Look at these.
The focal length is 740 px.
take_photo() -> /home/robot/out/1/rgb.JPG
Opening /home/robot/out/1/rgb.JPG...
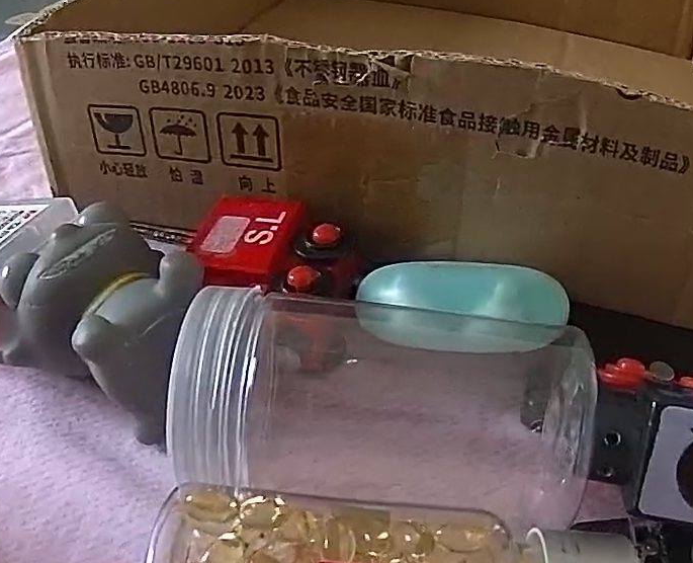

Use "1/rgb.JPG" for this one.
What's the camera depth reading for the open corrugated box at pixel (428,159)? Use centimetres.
Approx. 21.5 cm.
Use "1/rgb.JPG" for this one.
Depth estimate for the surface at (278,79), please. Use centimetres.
Approx. 21.3 cm.
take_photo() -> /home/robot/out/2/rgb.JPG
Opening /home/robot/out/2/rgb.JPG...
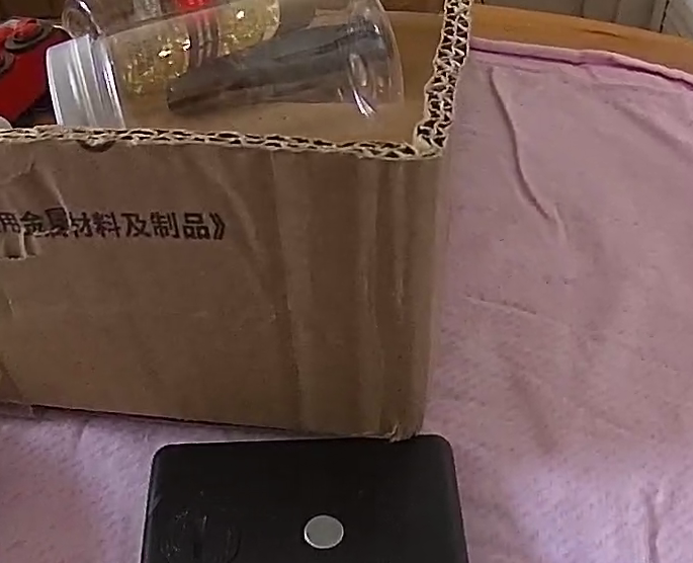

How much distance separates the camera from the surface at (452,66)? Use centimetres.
Approx. 14.7 cm.
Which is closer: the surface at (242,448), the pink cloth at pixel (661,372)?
The surface at (242,448).
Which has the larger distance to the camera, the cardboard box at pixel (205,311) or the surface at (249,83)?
The surface at (249,83).
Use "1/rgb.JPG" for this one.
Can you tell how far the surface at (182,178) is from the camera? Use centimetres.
Approx. 24.6 cm.
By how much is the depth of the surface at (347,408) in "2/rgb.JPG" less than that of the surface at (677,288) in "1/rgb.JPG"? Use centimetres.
5.7 cm.
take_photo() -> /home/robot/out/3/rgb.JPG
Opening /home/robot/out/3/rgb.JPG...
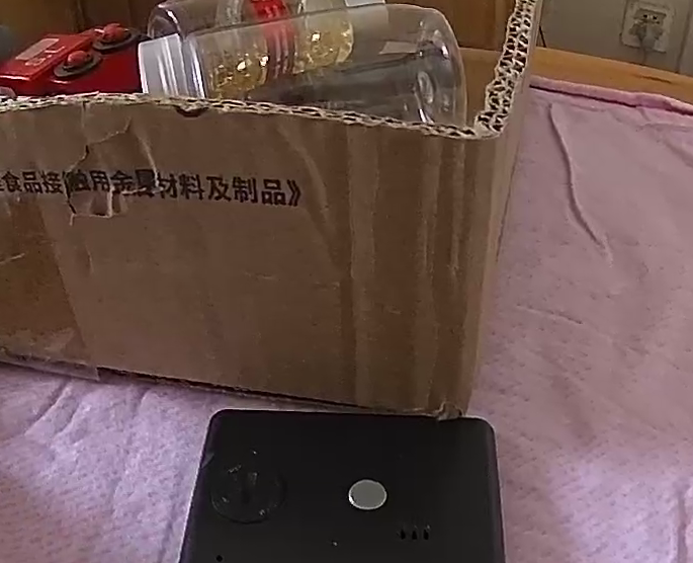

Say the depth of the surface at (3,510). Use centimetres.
Approx. 16.2 cm.
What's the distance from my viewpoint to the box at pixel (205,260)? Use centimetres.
Approx. 15.8 cm.
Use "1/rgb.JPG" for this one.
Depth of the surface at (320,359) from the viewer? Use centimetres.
Approx. 15.6 cm.
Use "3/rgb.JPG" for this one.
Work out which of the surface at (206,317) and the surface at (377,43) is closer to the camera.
The surface at (206,317).
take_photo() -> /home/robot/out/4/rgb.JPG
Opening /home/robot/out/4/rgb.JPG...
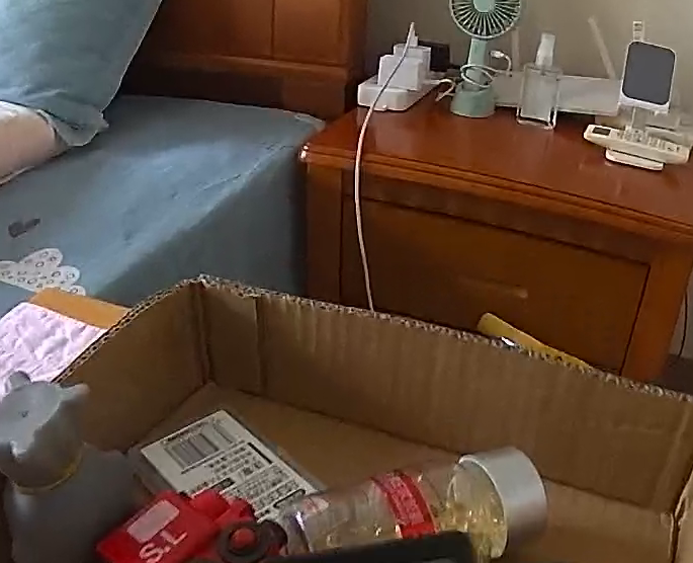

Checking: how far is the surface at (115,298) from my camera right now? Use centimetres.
Approx. 68.4 cm.
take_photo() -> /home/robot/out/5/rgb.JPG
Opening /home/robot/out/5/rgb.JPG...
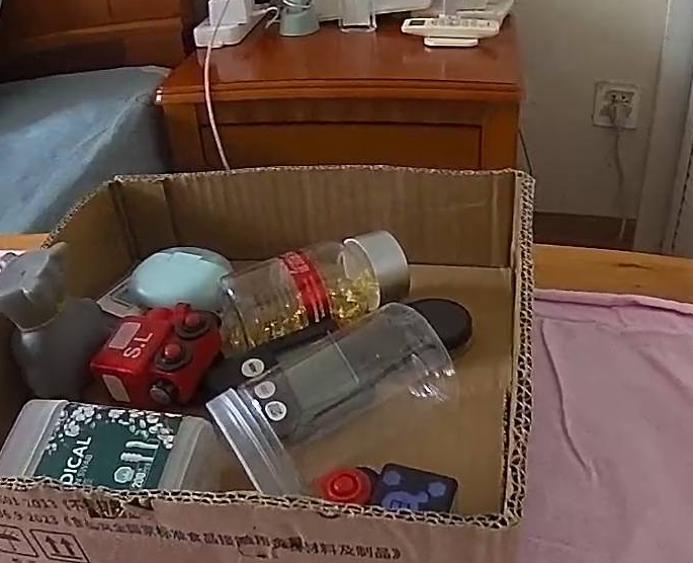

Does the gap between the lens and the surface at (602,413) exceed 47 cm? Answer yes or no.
No.
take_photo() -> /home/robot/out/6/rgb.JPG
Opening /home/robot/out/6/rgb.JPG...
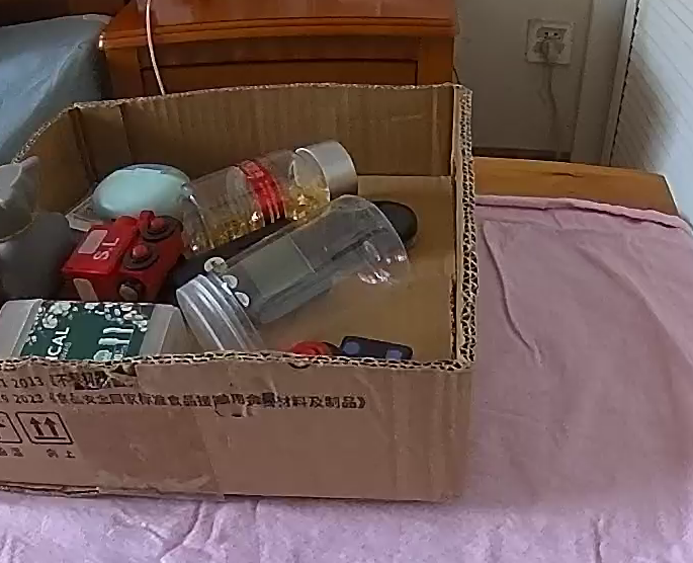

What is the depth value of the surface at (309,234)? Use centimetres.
Approx. 32.8 cm.
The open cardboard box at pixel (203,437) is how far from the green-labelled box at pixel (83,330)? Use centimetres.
Approx. 7.5 cm.
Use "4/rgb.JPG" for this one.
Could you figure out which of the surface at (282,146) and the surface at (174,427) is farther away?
The surface at (282,146).
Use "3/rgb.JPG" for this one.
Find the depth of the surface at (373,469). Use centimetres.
Approx. 16.1 cm.
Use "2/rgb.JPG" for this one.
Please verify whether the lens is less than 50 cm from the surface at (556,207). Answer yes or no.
Yes.
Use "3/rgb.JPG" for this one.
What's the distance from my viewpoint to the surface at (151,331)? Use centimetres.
Approx. 17.6 cm.
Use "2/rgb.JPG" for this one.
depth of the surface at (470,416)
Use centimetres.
Approx. 17.8 cm.
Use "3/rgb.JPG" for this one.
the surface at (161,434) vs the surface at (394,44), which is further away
The surface at (394,44).
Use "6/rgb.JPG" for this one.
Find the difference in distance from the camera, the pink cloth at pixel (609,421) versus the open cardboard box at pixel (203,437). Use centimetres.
Approx. 5.1 cm.
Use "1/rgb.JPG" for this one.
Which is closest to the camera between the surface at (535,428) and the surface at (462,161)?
The surface at (535,428).
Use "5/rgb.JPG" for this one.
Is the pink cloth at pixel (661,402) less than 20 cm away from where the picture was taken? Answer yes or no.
No.
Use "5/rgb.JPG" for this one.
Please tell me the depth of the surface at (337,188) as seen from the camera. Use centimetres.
Approx. 42.9 cm.
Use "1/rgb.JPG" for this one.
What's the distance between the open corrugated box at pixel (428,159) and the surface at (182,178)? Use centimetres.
Approx. 8.3 cm.
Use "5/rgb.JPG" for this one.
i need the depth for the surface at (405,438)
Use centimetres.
Approx. 31.6 cm.
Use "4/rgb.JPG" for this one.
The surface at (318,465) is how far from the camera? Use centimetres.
Approx. 32.9 cm.
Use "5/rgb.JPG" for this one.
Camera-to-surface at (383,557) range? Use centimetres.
Approx. 21.9 cm.
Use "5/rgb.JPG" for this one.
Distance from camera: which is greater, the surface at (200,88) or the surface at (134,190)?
The surface at (200,88).
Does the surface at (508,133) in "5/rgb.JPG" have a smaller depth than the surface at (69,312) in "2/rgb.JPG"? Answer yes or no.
No.
